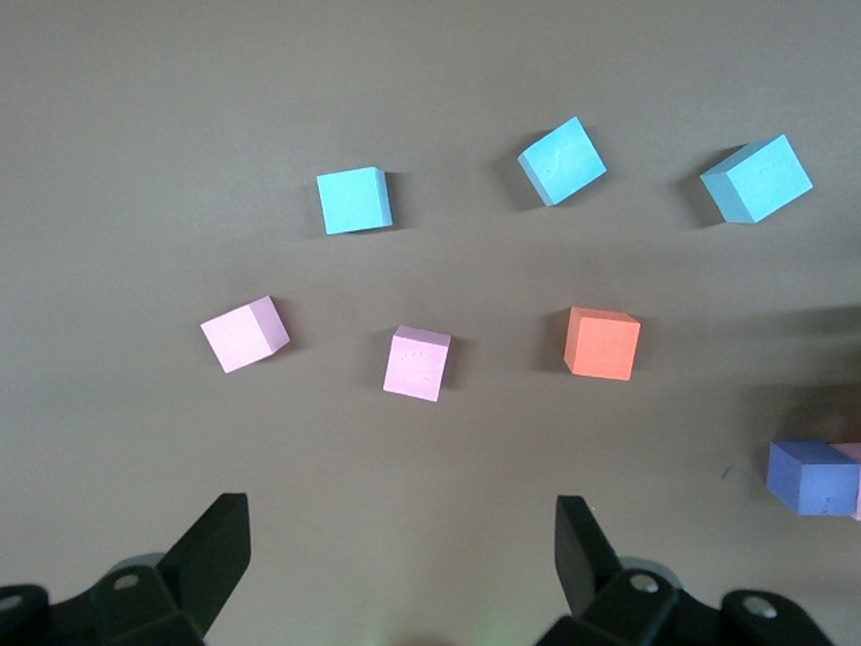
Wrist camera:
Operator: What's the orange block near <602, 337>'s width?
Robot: 6.9 centimeters
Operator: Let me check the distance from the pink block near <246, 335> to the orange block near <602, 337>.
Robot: 37.6 centimeters
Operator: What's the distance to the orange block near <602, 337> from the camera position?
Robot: 53.4 centimeters
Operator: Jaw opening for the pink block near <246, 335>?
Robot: 7.9 centimeters
